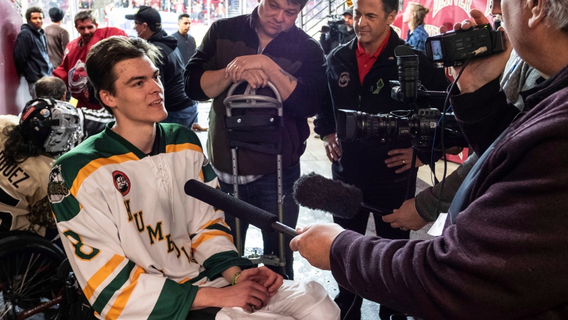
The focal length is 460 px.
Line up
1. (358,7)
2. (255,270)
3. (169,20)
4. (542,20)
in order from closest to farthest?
(542,20) → (255,270) → (358,7) → (169,20)

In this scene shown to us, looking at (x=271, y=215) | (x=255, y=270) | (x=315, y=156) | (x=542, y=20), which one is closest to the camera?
(x=542, y=20)

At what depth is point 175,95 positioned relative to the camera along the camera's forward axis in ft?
12.1

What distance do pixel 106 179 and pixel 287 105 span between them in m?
0.92

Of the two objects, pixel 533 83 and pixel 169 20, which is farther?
pixel 169 20

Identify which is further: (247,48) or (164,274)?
(247,48)

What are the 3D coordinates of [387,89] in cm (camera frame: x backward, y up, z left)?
(-210, 32, -47)

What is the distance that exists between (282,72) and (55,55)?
6057 millimetres

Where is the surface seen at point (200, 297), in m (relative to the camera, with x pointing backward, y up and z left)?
(-1.41, -0.42, 0.26)

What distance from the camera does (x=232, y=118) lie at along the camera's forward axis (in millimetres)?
1949

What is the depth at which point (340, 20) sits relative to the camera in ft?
19.9

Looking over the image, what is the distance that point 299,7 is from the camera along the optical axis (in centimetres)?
213

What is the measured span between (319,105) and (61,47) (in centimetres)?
594

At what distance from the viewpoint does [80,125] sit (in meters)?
2.56

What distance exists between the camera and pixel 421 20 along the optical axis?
491 cm

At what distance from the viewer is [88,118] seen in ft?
11.0

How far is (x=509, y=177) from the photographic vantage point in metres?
0.74

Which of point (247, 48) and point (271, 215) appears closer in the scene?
point (271, 215)

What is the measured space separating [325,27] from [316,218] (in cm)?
329

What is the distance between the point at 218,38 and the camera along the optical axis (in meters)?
2.21

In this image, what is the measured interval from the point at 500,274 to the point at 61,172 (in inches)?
50.1

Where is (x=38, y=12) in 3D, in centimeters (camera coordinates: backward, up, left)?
(-577, 187, 311)

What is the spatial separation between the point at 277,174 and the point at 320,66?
22.4 inches
